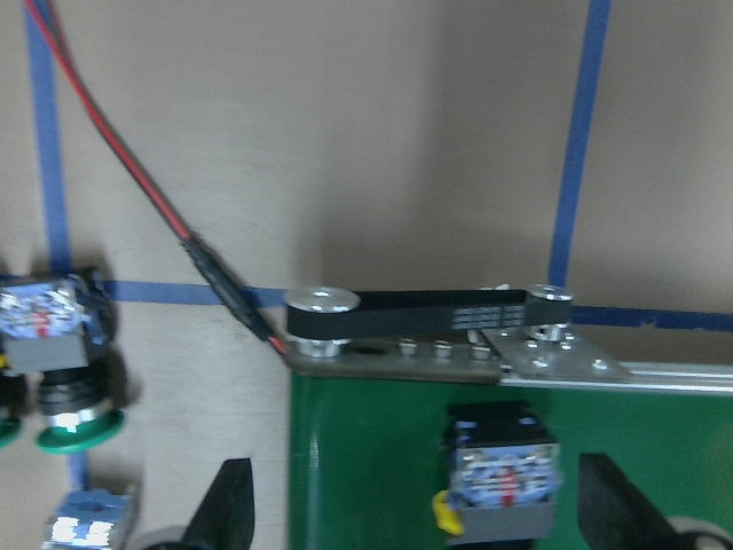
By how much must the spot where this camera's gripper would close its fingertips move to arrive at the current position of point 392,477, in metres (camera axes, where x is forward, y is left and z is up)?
(0.048, 0.004, -0.021)

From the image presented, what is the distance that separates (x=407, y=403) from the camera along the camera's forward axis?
0.201 meters

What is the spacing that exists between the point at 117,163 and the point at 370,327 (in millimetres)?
140

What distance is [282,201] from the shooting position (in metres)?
0.249

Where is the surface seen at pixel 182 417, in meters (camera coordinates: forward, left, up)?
(0.274, 0.096, -0.072)

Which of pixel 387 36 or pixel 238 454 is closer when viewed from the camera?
pixel 387 36

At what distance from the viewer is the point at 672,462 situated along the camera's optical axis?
0.218 meters

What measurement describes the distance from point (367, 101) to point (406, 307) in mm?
100

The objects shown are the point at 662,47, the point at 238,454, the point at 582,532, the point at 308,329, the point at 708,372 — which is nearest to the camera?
the point at 582,532

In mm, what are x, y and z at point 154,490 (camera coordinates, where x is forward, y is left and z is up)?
(284, 115, -114)

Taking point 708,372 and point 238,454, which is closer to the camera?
point 708,372

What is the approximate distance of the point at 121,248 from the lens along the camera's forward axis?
9.83 inches

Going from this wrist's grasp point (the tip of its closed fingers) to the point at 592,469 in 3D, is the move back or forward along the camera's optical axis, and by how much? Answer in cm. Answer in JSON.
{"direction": "back", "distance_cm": 2.6}

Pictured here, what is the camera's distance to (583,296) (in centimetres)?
27.3

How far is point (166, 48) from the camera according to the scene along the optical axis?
229mm

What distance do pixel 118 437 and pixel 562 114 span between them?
27.4 centimetres

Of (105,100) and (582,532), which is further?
(105,100)

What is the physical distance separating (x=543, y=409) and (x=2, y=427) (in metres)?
0.248

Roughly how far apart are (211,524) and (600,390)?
6.14 inches

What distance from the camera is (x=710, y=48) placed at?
24.8cm

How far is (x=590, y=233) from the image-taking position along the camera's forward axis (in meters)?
0.265

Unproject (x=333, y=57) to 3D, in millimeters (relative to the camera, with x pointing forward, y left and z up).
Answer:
(235, 16, 97)

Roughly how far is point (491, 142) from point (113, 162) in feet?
0.569

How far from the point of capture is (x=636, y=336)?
0.281 metres

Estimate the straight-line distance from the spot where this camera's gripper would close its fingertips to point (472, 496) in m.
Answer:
0.045

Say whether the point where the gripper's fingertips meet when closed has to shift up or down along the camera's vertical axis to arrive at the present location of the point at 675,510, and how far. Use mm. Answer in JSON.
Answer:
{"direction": "down", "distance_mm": 42}

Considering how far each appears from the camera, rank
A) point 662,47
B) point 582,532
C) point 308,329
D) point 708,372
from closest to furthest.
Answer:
point 582,532
point 308,329
point 708,372
point 662,47
